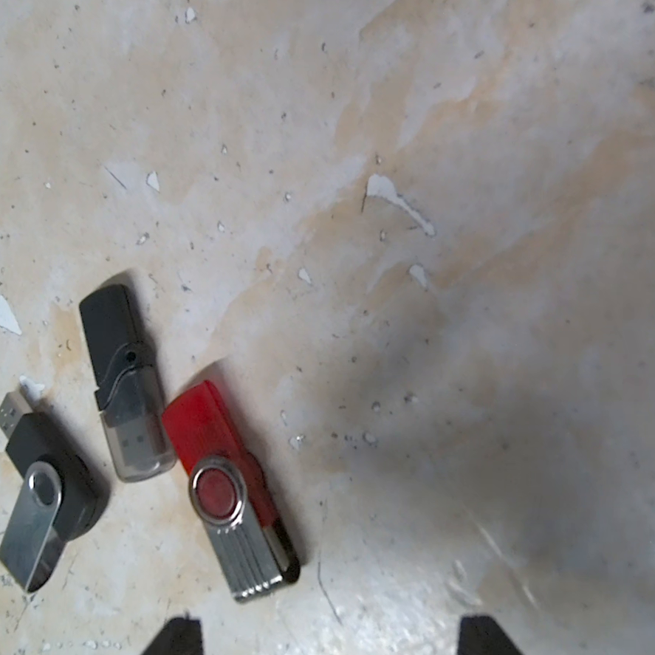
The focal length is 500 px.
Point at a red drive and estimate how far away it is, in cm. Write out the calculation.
Position in the image: (230, 496)
Opposite edges: (192, 504), (263, 475)
Size in the image = √((263 − 192)² + (504 − 475)²) = 77 px
Actual size ≈ 2.0 cm
Distance = focal length × actual size ÷ size in the image = 500 × 2.0 ÷ 77 = 13.0 cm
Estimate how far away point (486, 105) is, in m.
0.11
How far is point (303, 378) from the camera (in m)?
0.13
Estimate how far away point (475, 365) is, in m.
0.11
